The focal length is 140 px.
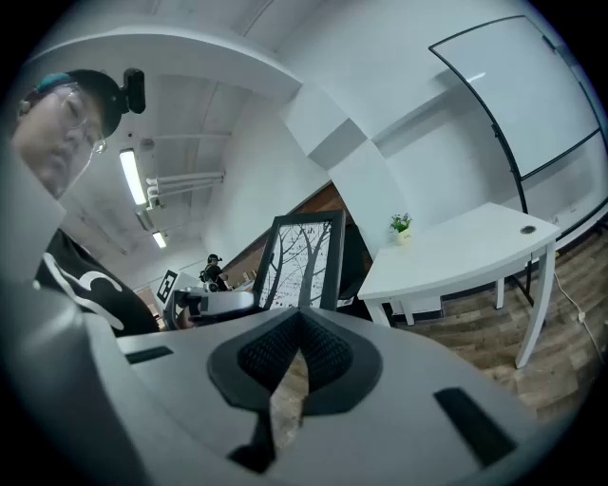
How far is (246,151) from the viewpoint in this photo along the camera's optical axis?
178.4 cm

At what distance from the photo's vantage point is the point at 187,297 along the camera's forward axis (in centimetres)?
16.9

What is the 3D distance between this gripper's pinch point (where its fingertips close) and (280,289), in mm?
66

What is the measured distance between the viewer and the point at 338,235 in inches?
6.63

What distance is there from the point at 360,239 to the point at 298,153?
40.00 inches

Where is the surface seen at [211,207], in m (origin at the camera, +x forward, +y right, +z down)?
(3.352, -2.442, -0.864)

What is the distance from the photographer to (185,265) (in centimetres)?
429.0

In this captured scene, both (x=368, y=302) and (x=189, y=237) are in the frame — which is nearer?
(x=368, y=302)

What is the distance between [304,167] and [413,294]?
4.360 ft

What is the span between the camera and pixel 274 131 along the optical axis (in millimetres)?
1383

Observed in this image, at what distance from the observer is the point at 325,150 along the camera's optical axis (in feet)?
3.080

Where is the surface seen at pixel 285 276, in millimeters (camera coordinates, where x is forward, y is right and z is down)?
(173, -23, 45)

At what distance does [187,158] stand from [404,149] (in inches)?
120.74

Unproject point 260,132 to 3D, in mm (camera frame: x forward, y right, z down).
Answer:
(1510, -542, -1352)

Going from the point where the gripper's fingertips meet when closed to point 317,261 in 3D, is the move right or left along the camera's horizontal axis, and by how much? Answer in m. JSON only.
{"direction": "right", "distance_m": 0.023}

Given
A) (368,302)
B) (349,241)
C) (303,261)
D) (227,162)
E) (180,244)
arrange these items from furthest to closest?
(180,244) > (227,162) > (349,241) > (368,302) > (303,261)

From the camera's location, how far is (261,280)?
0.604 ft

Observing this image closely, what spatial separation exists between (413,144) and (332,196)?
828 millimetres

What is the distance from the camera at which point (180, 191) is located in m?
2.058

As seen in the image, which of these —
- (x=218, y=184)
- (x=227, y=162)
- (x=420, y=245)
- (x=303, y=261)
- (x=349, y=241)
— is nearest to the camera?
(x=303, y=261)

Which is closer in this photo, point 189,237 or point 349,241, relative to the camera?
point 349,241

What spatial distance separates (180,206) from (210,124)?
244.7 cm

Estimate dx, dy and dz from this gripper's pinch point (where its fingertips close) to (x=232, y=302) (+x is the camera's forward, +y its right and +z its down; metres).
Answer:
(0.055, -0.083, 0.025)

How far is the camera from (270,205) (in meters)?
1.812

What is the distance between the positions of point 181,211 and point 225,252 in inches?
66.58

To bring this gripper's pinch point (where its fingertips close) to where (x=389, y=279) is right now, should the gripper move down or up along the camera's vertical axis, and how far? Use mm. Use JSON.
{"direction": "down", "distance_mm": 110}
